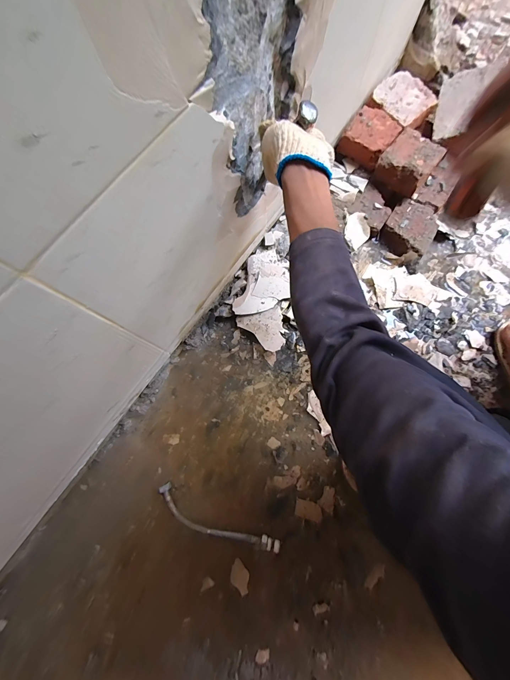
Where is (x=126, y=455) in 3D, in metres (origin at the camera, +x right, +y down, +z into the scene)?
(-0.259, 0.233, 0.529)

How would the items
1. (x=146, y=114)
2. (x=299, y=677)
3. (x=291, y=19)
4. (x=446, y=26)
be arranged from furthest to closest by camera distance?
(x=446, y=26), (x=299, y=677), (x=291, y=19), (x=146, y=114)

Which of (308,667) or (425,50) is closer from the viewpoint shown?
(308,667)

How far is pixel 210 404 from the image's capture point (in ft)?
1.817

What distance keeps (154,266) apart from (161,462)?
392 millimetres

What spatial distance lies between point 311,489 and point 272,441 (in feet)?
0.366

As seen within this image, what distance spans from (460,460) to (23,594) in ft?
2.371

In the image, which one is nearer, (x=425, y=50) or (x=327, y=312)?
(x=327, y=312)

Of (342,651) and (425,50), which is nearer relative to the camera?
(342,651)

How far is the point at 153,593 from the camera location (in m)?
0.462

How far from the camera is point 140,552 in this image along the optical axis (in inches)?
18.71

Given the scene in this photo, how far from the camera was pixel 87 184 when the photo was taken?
0.203 meters

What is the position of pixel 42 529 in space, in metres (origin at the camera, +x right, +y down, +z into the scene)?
(-0.398, 0.354, 0.491)

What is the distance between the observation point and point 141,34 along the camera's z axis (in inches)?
6.97

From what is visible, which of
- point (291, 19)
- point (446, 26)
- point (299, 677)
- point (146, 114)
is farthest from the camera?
point (446, 26)

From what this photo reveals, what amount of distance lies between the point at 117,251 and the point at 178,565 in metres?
0.536

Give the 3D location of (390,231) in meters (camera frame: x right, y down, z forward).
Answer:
(0.308, -0.247, 0.597)

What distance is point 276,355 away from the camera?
56.5 centimetres

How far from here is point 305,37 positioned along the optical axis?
12.61 inches

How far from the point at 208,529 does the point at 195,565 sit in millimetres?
63

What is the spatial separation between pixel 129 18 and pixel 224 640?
0.752 m

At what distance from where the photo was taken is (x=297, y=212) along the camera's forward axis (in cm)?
28.8

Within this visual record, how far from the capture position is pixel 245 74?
0.961 feet
